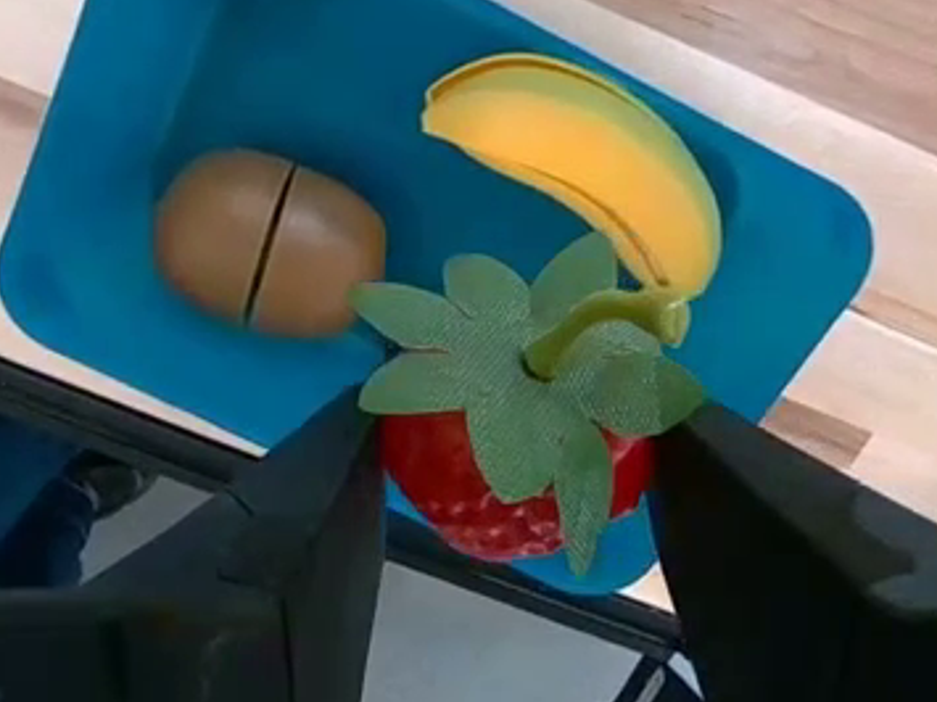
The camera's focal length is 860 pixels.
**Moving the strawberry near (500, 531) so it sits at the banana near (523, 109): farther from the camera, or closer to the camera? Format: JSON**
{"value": "farther"}

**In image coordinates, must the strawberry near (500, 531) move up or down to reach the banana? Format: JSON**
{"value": "up"}

